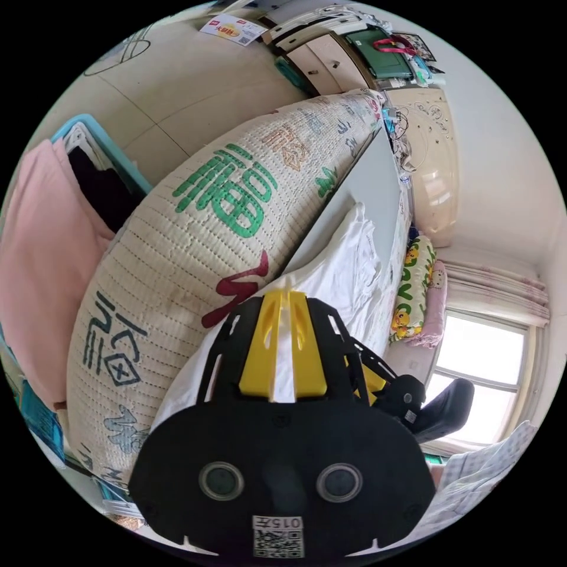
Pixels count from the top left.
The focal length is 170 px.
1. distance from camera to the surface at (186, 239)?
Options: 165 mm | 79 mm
165 mm
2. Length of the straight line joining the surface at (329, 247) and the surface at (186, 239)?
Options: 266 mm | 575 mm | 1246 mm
266 mm
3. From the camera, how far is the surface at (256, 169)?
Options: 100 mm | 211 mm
211 mm
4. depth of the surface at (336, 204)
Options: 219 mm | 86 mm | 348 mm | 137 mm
348 mm
